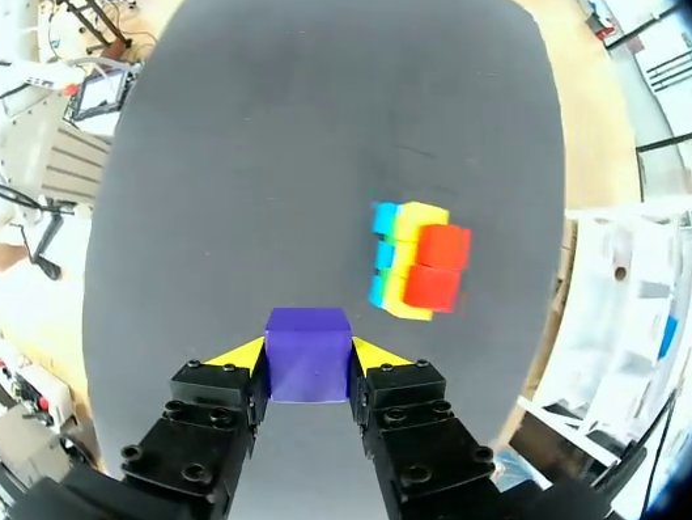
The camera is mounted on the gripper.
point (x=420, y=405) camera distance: 7.3 cm.
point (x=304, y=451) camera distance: 30.1 cm.
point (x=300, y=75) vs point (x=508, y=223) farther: Point (x=508, y=223).
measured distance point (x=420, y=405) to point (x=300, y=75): 32.9 cm.
